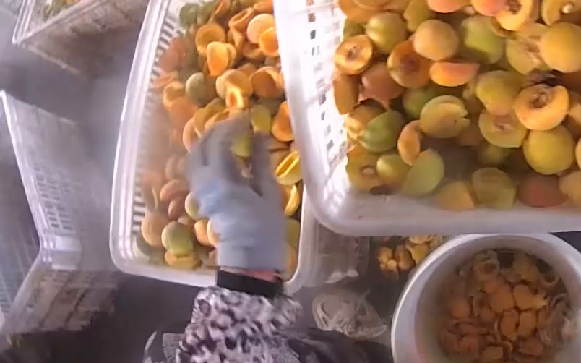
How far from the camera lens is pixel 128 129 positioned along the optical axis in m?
0.720

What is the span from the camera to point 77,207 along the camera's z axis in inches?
38.15

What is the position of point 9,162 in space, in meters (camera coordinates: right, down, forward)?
(-0.843, -0.037, 1.122)

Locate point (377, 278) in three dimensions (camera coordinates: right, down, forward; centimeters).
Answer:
(14.9, 17.3, 76.3)

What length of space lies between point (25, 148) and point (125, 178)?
16.75 inches

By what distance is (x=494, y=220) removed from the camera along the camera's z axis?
397 mm

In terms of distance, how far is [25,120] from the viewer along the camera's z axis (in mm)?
992

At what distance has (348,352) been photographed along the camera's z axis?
0.604 meters

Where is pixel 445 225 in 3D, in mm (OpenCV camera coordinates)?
(152, 45, 420)

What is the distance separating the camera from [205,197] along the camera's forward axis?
0.387 m

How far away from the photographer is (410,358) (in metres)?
0.532

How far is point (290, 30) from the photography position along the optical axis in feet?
1.235

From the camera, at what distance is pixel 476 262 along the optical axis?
670 millimetres
